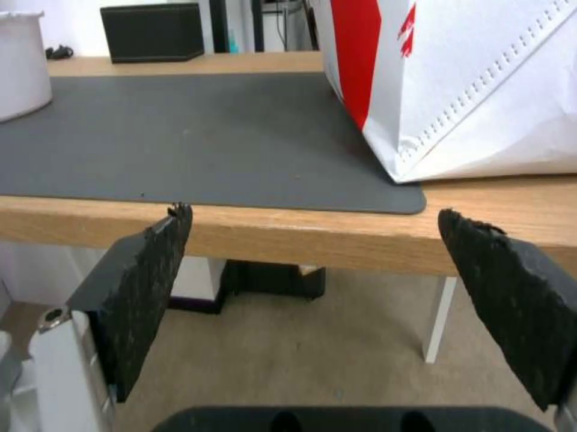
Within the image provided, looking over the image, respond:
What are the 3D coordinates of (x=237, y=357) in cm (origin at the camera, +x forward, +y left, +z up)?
(107.3, 19.7, -40.0)

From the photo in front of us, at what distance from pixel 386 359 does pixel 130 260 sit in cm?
110.0

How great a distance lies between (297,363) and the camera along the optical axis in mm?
1047

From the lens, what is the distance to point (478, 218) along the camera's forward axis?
0.19 m

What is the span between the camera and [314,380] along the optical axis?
39.52 inches

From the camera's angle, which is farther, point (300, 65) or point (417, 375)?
point (417, 375)

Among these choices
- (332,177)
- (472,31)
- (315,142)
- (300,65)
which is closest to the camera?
(472,31)

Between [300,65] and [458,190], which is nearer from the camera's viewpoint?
[458,190]

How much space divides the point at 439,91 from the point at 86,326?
0.703 feet

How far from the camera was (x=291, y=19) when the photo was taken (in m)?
2.14

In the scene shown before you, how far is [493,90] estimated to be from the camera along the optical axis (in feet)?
0.63

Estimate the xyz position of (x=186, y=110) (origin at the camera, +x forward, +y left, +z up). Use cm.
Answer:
(39.6, 14.2, 10.6)

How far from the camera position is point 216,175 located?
252 mm

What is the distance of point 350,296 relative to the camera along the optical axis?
1.26m

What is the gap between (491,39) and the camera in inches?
7.27

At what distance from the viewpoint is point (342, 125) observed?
0.33m

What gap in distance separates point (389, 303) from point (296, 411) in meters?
1.28

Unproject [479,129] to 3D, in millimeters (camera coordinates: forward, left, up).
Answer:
(201, -132, 44)

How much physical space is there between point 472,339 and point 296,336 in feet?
2.18

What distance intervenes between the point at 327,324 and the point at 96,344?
114.0 centimetres

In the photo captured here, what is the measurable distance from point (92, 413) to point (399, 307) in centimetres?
127.9

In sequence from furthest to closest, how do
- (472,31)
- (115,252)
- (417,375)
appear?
(417,375) > (472,31) > (115,252)

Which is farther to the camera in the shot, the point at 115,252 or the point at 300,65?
the point at 300,65
